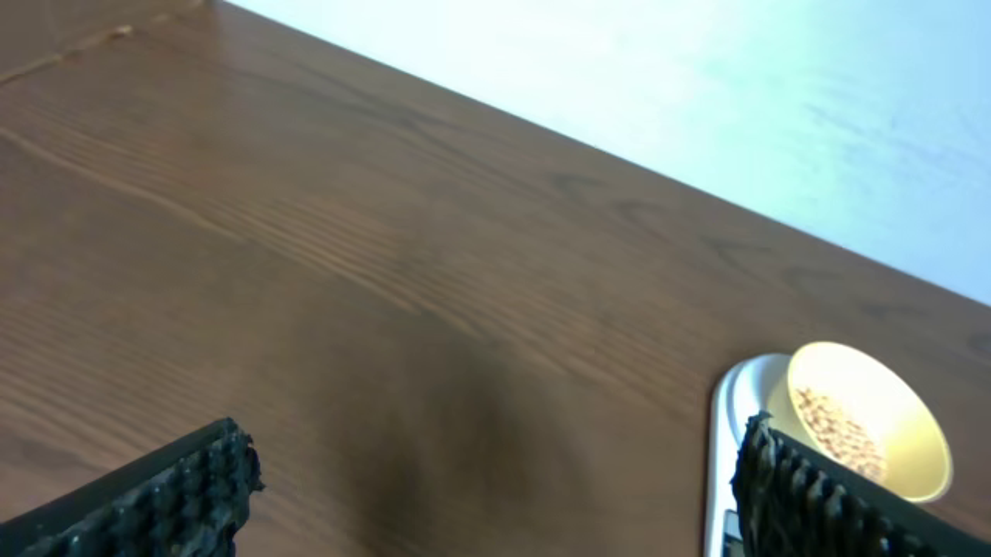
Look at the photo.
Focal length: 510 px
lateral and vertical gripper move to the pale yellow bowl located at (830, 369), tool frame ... Right: 266 mm, down: 169 mm
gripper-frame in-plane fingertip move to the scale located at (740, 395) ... Right: 195 mm, down: 191 mm
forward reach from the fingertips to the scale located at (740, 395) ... 253 mm
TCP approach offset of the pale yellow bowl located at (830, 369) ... 259 mm
